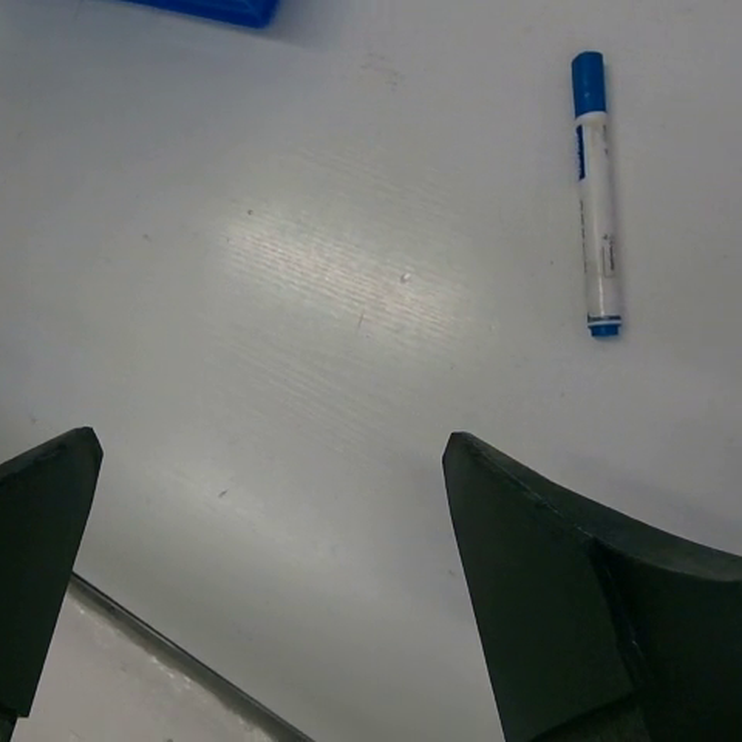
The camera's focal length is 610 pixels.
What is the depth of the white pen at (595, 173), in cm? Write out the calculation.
True size ≈ 14.5 cm
Edge pixels: (588, 51), (606, 338)
Size in pixels = √((606 − 588)² + (338 − 51)²) = 288 px
Depth = focal length × true size / size in pixels = 610 × 14.5 / 288 = 30.7 cm
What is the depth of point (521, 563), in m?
0.100
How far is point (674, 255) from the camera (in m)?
0.298
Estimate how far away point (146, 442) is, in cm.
40.9
